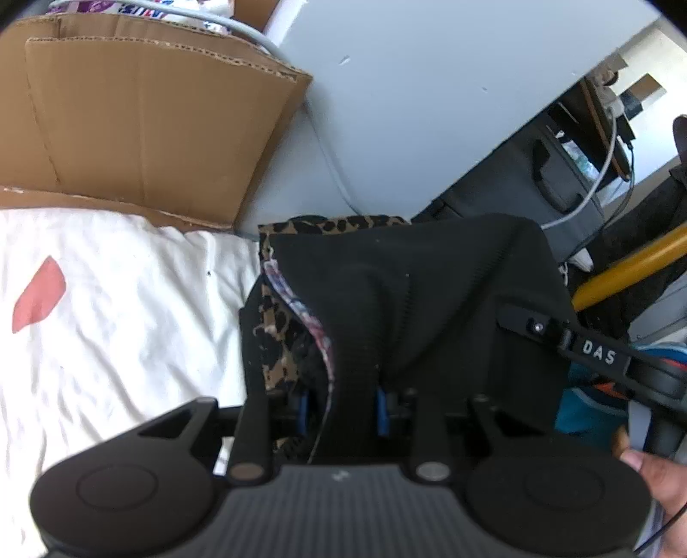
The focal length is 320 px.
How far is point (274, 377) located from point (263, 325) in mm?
41

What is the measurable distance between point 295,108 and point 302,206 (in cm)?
13.5

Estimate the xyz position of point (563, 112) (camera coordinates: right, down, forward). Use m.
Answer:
(0.396, -0.337, 0.397)

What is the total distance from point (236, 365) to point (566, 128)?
63.1 centimetres

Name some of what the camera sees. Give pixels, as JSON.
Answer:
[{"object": "black garment", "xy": [430, 292]}]

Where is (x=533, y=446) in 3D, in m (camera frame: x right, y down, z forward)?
(0.046, 0.036, 0.061)

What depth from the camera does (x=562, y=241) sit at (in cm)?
50.8

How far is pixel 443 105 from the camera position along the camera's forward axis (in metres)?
0.218

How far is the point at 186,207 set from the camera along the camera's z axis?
0.280 m

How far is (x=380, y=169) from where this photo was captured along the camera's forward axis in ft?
0.926

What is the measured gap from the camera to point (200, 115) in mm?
174

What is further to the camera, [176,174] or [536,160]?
[536,160]

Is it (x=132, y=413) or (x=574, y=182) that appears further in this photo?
(x=574, y=182)

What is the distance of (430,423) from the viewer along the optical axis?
0.078 metres

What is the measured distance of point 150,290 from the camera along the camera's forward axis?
0.231 metres

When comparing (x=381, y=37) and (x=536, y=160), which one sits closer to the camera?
(x=381, y=37)

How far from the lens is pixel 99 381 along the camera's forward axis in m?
0.189

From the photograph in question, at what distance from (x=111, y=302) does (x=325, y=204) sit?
0.225 m
